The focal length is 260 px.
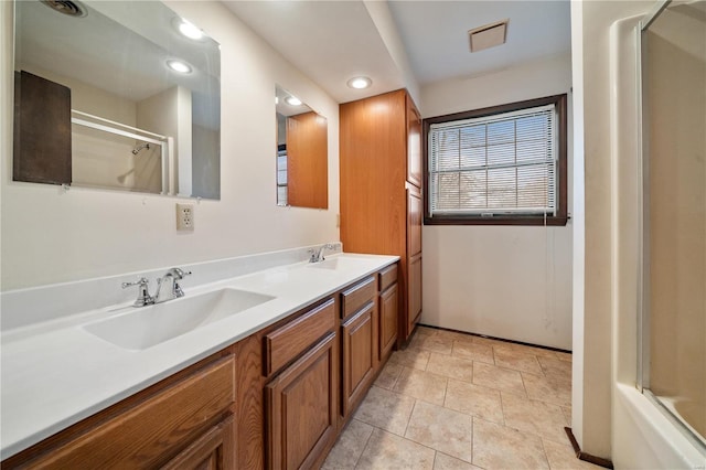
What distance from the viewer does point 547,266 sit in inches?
90.0

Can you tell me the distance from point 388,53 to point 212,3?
1.02 meters

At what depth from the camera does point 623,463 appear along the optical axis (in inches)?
43.3

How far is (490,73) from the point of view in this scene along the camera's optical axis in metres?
2.46

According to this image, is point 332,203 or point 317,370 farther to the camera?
point 332,203

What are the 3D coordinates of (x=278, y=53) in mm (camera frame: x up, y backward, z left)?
(1175, -1712, 482)

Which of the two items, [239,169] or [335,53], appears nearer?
[239,169]

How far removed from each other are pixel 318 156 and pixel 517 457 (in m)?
2.17

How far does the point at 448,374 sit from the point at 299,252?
55.1 inches

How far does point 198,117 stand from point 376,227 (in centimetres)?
148

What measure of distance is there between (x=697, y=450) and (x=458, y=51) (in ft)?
8.44

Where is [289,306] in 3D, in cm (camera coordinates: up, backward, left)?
(-25, -93, 22)

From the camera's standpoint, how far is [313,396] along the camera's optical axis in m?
1.06

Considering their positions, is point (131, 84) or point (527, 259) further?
point (527, 259)

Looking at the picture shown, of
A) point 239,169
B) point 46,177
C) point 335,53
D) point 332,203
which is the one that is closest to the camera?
point 46,177

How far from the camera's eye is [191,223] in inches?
46.9

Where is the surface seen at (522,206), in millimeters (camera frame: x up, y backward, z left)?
(252, -2367, -1516)

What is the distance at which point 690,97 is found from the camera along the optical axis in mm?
1119

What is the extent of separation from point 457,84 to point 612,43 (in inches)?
61.4

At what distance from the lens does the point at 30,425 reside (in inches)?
15.0

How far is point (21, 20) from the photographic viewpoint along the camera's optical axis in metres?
0.78

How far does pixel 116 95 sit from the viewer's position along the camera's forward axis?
97 centimetres

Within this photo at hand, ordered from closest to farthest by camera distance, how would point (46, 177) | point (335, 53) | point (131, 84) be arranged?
point (46, 177) < point (131, 84) < point (335, 53)
